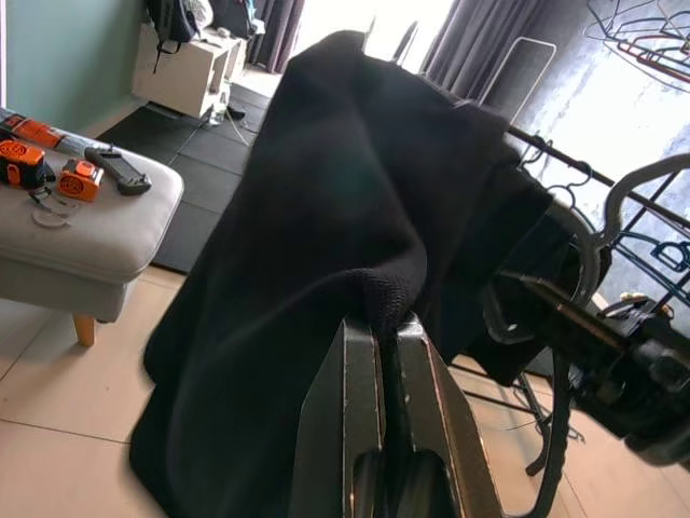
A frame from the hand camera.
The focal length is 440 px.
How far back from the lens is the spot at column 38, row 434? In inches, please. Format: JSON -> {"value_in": 35.8}
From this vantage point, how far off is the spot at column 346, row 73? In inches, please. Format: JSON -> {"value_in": 7.2}
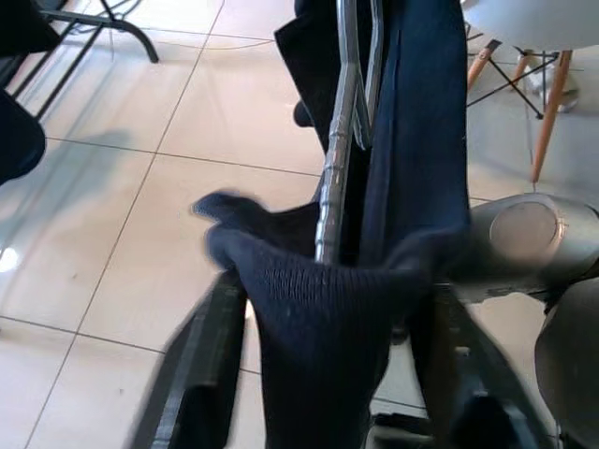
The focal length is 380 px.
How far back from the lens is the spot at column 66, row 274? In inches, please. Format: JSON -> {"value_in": 40.1}
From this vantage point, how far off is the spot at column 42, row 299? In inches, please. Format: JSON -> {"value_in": 39.1}
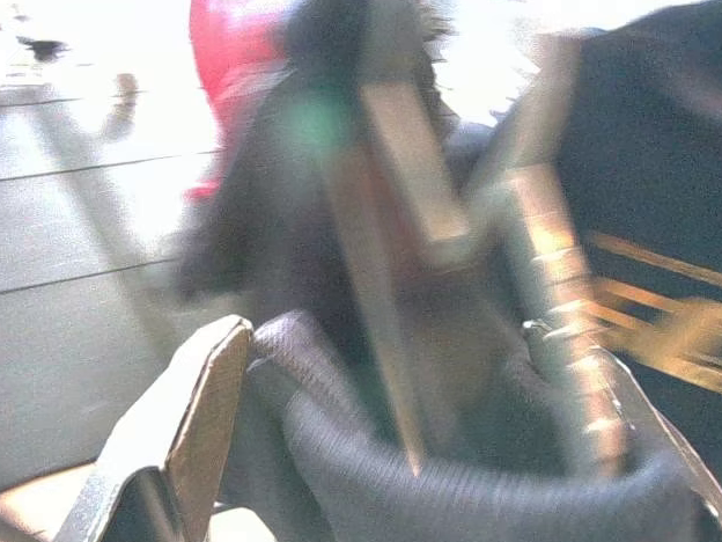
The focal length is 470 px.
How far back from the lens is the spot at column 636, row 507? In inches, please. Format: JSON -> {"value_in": 2.4}
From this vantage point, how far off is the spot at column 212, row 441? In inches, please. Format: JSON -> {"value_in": 3.2}
